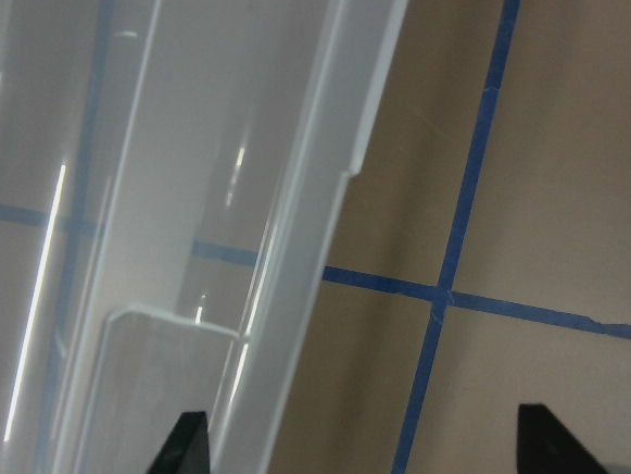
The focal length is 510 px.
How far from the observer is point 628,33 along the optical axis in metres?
0.311

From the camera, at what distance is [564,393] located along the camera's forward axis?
34.7 cm

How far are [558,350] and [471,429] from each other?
0.081m

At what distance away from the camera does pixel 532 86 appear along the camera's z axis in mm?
315

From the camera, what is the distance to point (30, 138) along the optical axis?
12.52 inches

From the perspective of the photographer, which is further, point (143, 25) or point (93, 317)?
point (93, 317)

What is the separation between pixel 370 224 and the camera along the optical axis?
32.8 cm

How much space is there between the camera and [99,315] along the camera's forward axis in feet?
1.102

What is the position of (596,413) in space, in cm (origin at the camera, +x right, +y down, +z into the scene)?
(19.7, 12.4, 34.9)

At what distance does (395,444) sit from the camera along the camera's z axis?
0.351 metres

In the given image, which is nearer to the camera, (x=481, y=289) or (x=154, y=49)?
(x=154, y=49)

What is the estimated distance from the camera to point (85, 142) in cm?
31.9

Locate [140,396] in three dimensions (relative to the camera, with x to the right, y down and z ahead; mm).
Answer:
(-118, 108, 343)

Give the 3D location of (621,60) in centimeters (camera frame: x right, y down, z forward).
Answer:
(19.3, -11.1, 31.3)

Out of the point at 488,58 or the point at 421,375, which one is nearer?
the point at 488,58

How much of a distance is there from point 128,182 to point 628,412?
374 mm

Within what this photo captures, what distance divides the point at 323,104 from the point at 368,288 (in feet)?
0.401

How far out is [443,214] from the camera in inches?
12.89

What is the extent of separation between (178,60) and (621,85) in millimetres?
278

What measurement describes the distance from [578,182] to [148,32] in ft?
0.942

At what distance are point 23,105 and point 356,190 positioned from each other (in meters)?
0.214
